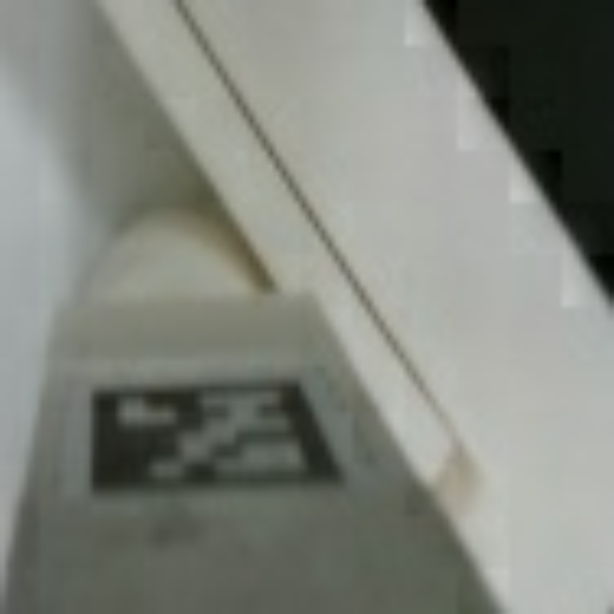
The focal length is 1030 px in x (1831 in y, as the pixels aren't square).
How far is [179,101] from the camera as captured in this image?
128mm

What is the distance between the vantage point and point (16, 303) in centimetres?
15.2

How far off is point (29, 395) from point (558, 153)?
84mm

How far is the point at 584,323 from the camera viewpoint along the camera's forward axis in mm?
140

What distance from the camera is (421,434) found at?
137mm

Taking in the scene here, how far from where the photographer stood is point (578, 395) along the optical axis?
0.14m

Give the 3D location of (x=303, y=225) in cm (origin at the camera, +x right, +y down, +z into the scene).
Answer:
(0.0, -0.6, 13.2)

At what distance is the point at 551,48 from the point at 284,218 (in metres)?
0.06

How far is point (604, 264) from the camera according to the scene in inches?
6.69

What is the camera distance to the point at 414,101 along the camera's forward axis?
13.3 cm

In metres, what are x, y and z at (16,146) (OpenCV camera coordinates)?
(-0.043, -0.013, 0.150)

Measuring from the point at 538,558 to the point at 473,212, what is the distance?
2.7 cm

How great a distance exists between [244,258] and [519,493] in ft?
0.13

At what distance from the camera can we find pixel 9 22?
148mm

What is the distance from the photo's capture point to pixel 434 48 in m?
0.13

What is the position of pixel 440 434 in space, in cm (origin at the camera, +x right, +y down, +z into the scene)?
(1.7, 0.9, 13.8)
